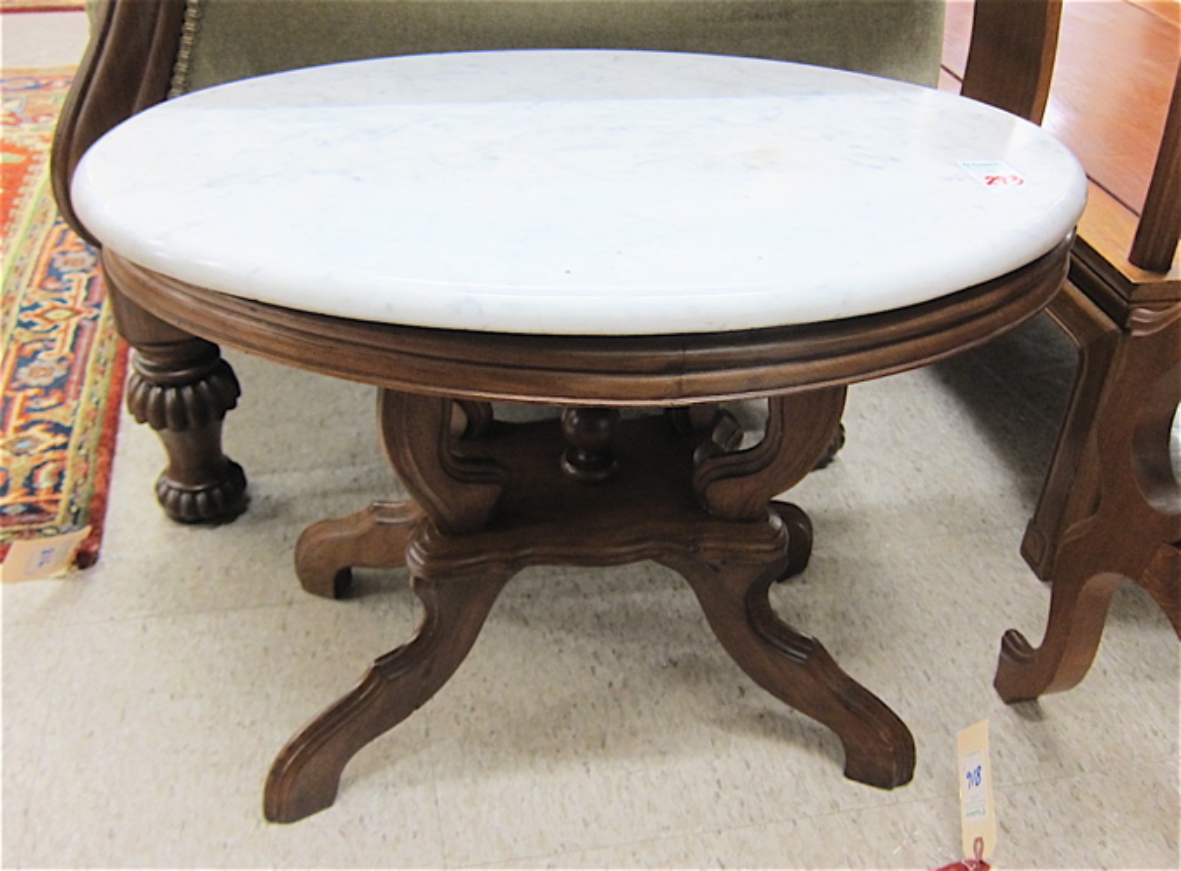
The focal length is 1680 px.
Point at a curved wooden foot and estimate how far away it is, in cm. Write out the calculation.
Pixel: (380, 695)
Edge pixels: (267, 817), (504, 573)
Apparent size = √((504 - 267)² + (817 - 573)²) = 340 px
True size ≈ 28.9 cm
Distance from the camera = focal length × true size / apparent size = 1680 × 28.9 / 340 = 142.8 cm
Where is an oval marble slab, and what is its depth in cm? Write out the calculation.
Pixel: (582, 190)
Edge pixels: (74, 190), (1084, 197)
Apparent size = √((1084 - 74)² + (197 - 190)²) = 1010 px
True size ≈ 71.6 cm
Distance from the camera = focal length × true size / apparent size = 1680 × 71.6 / 1010 = 119.1 cm
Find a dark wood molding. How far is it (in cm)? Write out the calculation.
Pixel: (605, 357)
Edge pixels: (138, 302), (1058, 288)
Apparent size = √((1058 - 138)² + (302 - 288)²) = 920 px
True size ≈ 60.1 cm
Distance from the camera = focal length × true size / apparent size = 1680 × 60.1 / 920 = 109.7 cm
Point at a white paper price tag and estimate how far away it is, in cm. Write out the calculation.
Pixel: (976, 791)
Edge pixels: (974, 725), (979, 856)
Apparent size = √((979 - 974)² + (856 - 725)²) = 131 px
True size ≈ 10.9 cm
Distance from the camera = focal length × true size / apparent size = 1680 × 10.9 / 131 = 139.8 cm
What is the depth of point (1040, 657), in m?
1.511
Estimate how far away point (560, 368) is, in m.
1.088
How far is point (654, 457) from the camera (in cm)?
154.4
